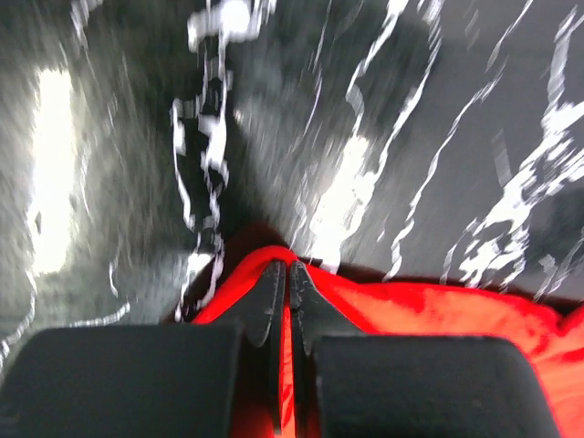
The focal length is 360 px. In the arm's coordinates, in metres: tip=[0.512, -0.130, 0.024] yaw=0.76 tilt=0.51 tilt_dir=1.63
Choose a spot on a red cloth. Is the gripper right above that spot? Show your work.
Red cloth: at (384, 307)
Spot straight below the gripper: (283, 258)
Gap right in the picture ≈ 0.050 m
Gap up in the picture ≈ -0.033 m
Picture right, in the arm's axes = (cos(yaw), sin(yaw)) = (cos(0.76), sin(0.76)) = (0.725, 0.689)
Picture up, in the arm's axes = (-sin(yaw), cos(yaw)) = (-0.689, 0.725)
Move = gap right * picture right + gap up * picture up = 0.050 * (0.725, 0.689) + (-0.033) * (-0.689, 0.725) = (0.059, 0.011) m
Target = tip + move = (0.512, -0.130) + (0.059, 0.011) = (0.571, -0.119) m
Length of the move = sqrt(0.059^2 + 0.011^2) = 0.060 m
Lined up (within 0.02 m)? 0.060 >= 0.02, so no
